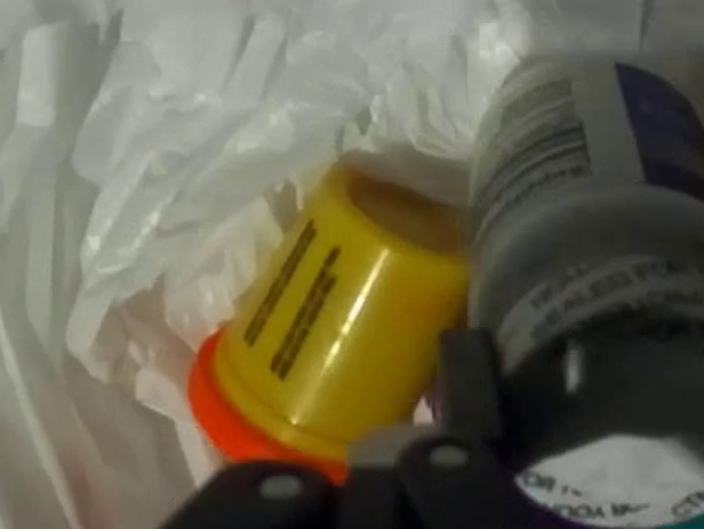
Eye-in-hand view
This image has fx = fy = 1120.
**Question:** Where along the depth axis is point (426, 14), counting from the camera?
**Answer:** 20.3cm.

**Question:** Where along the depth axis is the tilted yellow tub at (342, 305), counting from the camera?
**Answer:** 21.4cm.

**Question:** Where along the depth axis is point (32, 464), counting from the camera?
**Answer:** 22.8cm.

